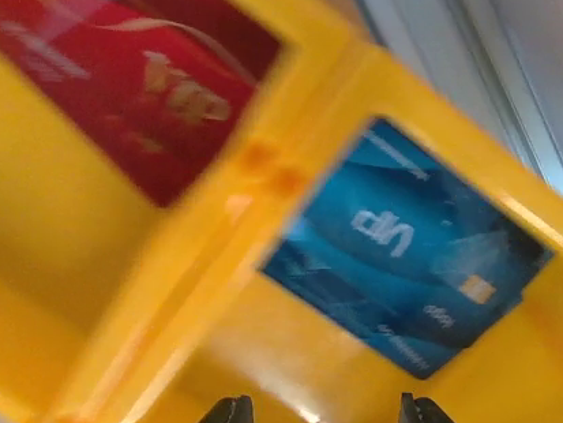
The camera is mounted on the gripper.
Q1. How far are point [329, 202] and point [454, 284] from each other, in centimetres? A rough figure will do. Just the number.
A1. 6

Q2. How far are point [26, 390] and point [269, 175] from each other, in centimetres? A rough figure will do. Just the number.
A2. 13

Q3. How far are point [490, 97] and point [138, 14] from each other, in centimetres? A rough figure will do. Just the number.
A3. 13

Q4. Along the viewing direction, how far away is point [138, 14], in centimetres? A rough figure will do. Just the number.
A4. 17

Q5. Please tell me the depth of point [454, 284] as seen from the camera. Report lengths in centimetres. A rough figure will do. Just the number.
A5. 20

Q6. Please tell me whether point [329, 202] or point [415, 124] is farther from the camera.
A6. point [329, 202]

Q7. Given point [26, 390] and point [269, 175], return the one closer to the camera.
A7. point [269, 175]

